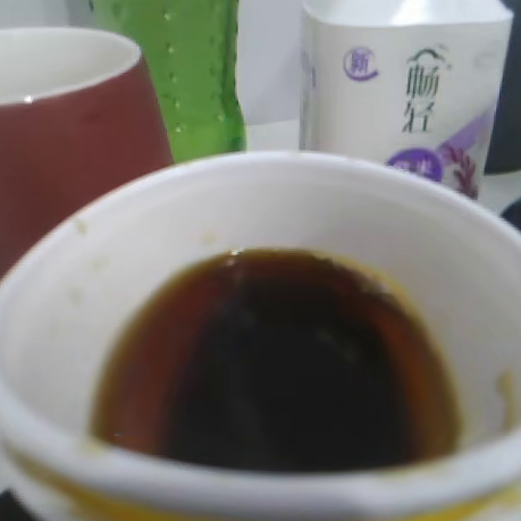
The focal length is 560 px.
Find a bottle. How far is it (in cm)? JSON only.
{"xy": [402, 74], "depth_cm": 15.5}
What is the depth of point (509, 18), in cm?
15.4
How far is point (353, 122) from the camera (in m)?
0.16
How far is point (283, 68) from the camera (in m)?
0.33
